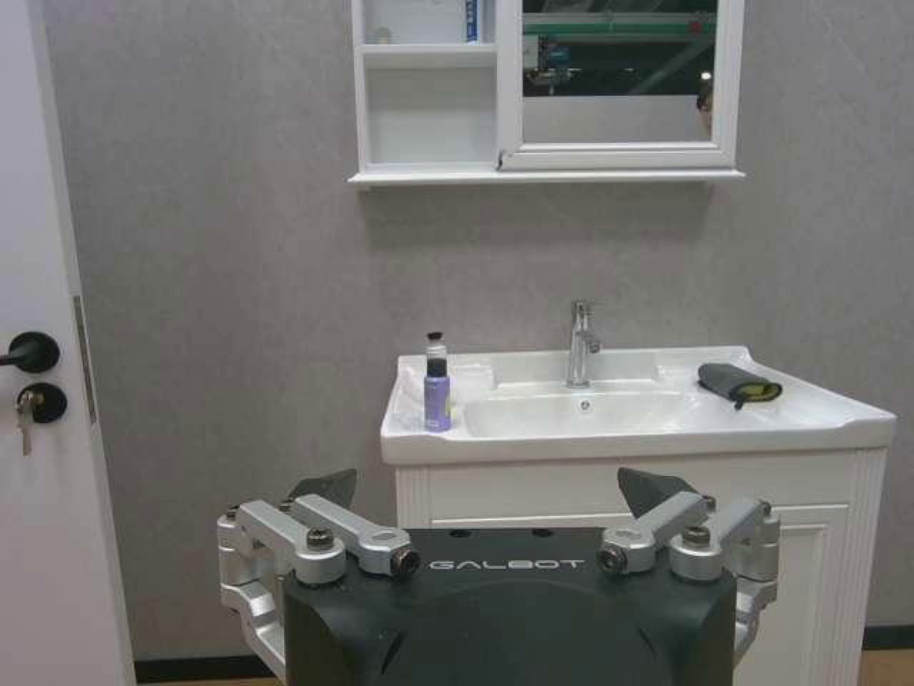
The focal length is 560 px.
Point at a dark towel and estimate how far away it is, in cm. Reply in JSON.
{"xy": [736, 380], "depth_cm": 108.1}
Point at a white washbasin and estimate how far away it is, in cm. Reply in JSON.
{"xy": [630, 435], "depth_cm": 81.6}
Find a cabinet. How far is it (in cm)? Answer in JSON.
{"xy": [429, 102], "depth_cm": 112.6}
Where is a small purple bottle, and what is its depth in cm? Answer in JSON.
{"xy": [439, 396], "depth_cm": 91.8}
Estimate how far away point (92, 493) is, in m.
0.748
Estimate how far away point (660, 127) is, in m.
1.110
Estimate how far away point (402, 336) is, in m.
1.231
